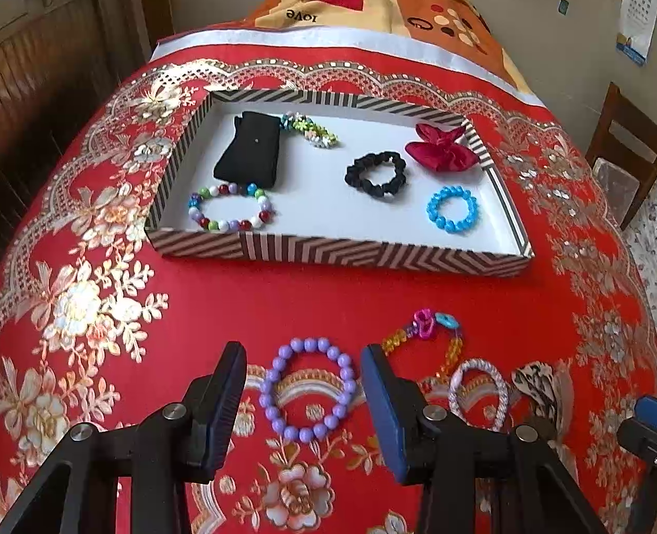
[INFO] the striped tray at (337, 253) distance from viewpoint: 9.6 inches
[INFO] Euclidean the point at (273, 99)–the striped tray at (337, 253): 9.4 inches
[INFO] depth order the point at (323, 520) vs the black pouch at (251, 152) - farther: the black pouch at (251, 152)
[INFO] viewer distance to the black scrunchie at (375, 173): 12.9 inches
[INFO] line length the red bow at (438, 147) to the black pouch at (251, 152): 8.3 inches
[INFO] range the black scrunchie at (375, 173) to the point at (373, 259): 4.8 inches
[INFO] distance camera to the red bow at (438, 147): 13.4 inches
